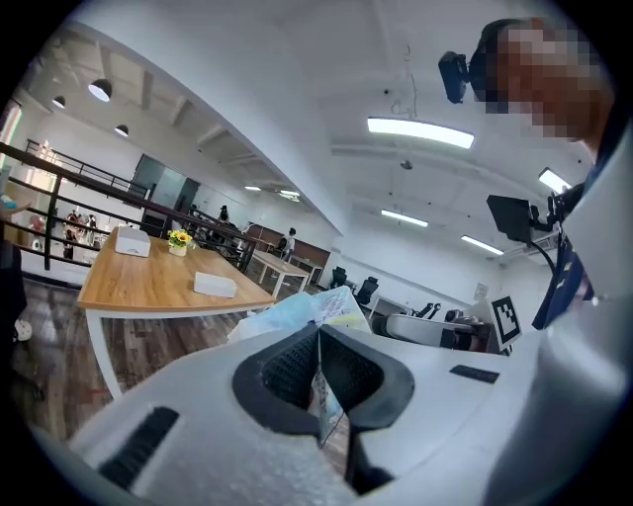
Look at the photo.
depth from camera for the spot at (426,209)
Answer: 3.45 metres
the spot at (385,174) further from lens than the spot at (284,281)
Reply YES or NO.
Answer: NO
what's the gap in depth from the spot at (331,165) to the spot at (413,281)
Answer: 0.86 metres
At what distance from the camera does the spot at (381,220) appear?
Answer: 4.84 metres
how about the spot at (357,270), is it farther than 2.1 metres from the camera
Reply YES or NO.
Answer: YES
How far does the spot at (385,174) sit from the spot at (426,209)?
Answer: 1.60 metres
